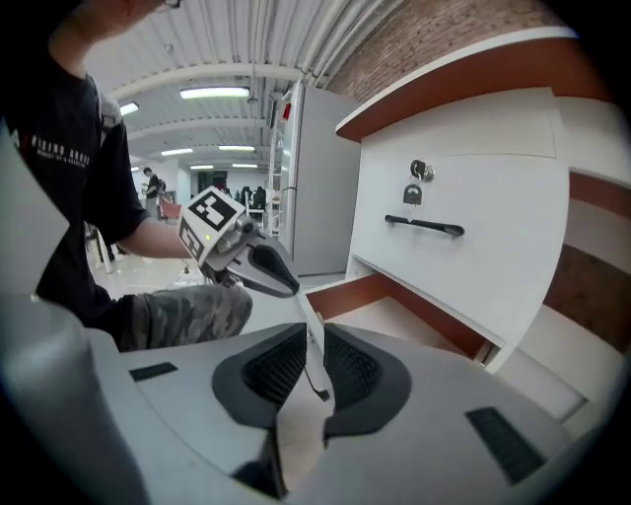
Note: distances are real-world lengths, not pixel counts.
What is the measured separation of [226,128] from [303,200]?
15.765ft

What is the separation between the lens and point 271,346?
0.224ft

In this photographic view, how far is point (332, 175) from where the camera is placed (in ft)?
3.466

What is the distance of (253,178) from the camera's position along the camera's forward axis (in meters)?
5.054

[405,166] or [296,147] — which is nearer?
[405,166]

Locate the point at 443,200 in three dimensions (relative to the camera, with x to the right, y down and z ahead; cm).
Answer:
(15.9, -6.2, 14.5)

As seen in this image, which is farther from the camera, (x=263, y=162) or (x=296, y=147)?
(x=263, y=162)

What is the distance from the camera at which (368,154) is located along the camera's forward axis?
266mm

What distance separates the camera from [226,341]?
0.215ft

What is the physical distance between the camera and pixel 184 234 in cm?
16.2

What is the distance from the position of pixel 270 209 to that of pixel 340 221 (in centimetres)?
143.2

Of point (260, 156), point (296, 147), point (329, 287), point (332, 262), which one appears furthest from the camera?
point (260, 156)

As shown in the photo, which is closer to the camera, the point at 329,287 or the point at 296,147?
the point at 329,287

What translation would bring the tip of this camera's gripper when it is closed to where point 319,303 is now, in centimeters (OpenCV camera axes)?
(2.0, 6.8, 22.4)

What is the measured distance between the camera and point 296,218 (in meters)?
1.060

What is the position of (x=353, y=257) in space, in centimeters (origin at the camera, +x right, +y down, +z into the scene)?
(9.3, 1.7, 34.4)

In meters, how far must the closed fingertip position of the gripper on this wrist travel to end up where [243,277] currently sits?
0.122

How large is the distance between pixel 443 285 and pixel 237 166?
6276 mm

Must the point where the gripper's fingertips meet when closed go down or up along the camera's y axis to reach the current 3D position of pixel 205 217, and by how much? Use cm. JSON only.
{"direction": "up", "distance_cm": 9.5}

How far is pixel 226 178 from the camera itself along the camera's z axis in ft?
15.417

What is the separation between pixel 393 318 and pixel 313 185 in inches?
38.13

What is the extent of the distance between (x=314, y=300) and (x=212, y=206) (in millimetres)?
263

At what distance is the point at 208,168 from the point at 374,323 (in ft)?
21.228

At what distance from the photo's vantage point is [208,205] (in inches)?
6.73

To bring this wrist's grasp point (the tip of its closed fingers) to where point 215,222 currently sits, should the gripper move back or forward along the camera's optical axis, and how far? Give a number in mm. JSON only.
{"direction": "forward", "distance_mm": 64}

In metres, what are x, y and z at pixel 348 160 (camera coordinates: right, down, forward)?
(0.273, -0.717, 1.063)

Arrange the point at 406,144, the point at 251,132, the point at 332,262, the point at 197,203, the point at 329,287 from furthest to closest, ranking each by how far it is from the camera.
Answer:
the point at 251,132, the point at 332,262, the point at 329,287, the point at 406,144, the point at 197,203
